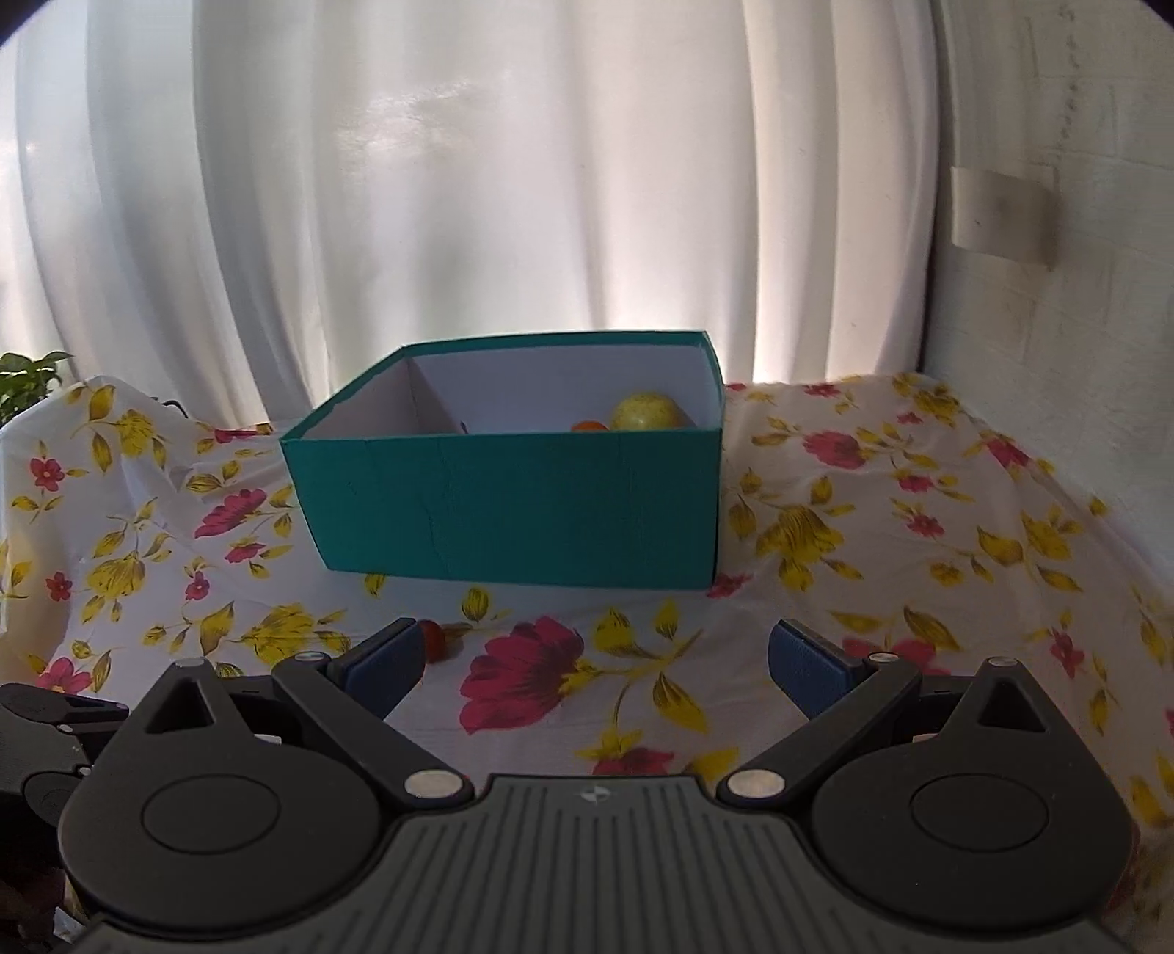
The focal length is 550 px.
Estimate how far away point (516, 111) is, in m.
0.440
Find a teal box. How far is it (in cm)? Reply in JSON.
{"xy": [446, 465], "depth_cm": 30.9}
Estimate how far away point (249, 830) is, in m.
0.041
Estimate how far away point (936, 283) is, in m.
0.542
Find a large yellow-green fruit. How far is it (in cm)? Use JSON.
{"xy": [642, 412], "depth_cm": 44.6}
